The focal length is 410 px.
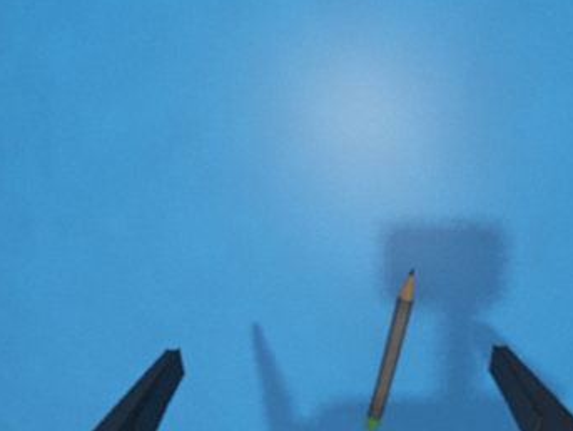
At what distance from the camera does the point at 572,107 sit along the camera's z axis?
15.8 cm

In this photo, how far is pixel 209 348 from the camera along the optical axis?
21.8 cm

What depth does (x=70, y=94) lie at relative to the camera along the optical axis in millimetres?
224

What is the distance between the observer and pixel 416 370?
191 mm

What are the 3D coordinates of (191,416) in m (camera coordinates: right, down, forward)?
(-0.061, 0.122, 0.228)

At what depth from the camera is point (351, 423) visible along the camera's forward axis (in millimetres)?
203

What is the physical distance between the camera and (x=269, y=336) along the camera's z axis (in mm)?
208

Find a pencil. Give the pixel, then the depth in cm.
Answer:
(391,354), 18.6 cm

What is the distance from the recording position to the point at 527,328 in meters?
0.175

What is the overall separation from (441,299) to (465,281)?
0.014 m

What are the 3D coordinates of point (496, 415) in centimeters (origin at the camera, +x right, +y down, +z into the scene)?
(11.0, 10.8, 18.3)

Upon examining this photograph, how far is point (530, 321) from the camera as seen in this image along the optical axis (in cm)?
17.4
